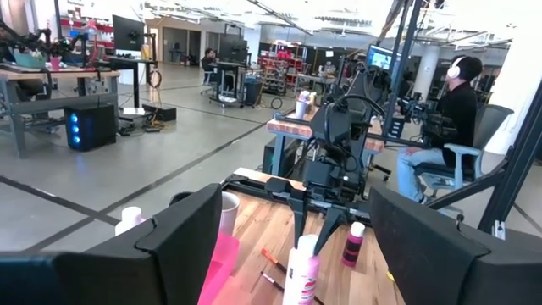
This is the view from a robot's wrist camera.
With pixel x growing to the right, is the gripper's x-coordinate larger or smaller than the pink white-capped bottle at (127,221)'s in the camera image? larger
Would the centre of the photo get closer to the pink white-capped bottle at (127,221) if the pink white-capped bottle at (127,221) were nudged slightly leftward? no
